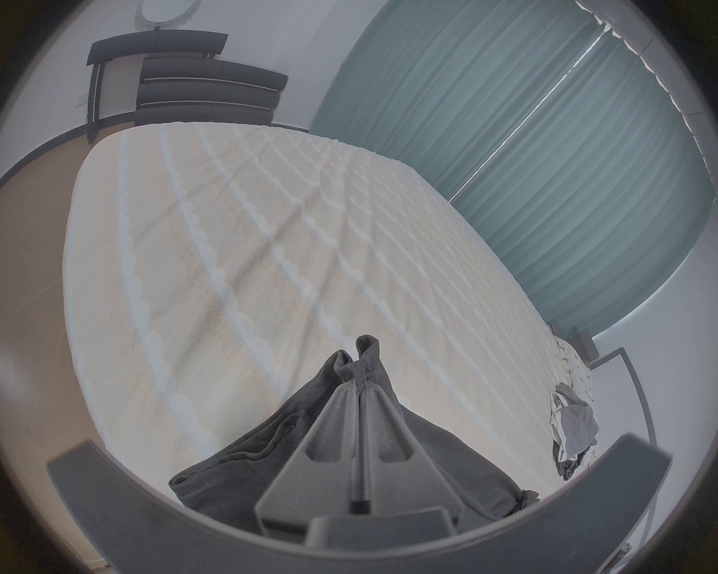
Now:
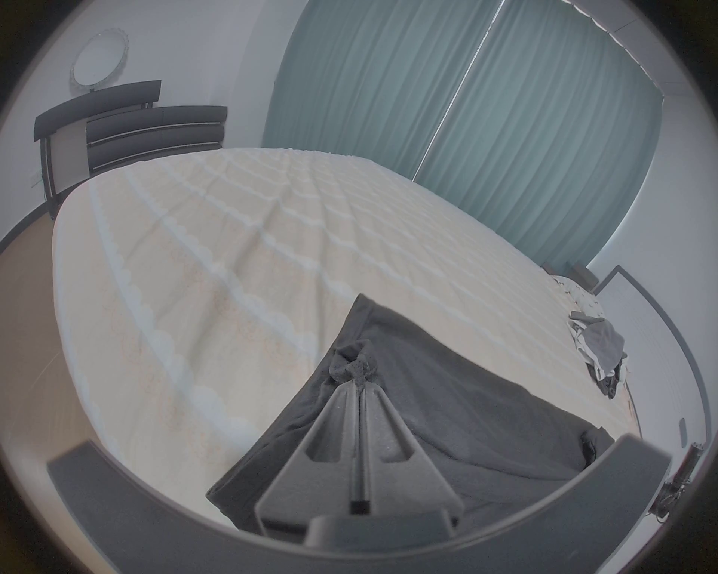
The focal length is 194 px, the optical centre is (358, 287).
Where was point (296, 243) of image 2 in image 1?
[303, 262]
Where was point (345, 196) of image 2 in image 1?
[372, 212]
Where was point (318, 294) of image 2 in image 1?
[306, 327]
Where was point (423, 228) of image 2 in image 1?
[441, 265]
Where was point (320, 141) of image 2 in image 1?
[370, 135]
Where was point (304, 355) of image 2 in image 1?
[275, 388]
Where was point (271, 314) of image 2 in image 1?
[256, 340]
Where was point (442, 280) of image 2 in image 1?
[438, 331]
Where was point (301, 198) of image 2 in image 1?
[325, 206]
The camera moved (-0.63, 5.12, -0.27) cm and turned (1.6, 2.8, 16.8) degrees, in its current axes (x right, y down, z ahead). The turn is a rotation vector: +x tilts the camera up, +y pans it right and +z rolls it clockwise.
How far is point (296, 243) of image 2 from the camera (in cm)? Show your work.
In image 1: (303, 262)
Lens distortion: small
With the camera's turn undone = (303, 262) rotated by (-1.6, -2.8, -16.8) degrees = (289, 286)
Shift in y = 286 − 243 = 43 px
Pixels from centre = 286 − 287 = -1 px
Depth = (focal length × move down − pixels from centre × move ahead) ÷ shift = (194 × 5.12 − (-1) × (-0.27)) ÷ 43 = (993.28 − 0.27) ÷ 43 = 993.01 ÷ 43 = 23.1 cm
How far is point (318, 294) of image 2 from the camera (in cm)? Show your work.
In image 1: (306, 327)
Lens distortion: small
With the camera's turn undone = (306, 327) rotated by (-1.6, -2.8, -16.8) degrees = (310, 348)
Shift in y = 348 − 294 = 54 px
Pixels from centre = 348 − 287 = 61 px
Depth = (focal length × move down − pixels from centre × move ahead) ÷ shift = (194 × 5.12 − 61 × (-0.27)) ÷ 54 = (993.28 − (-16.47)) ÷ 54 = 1009.75 ÷ 54 = 18.7 cm
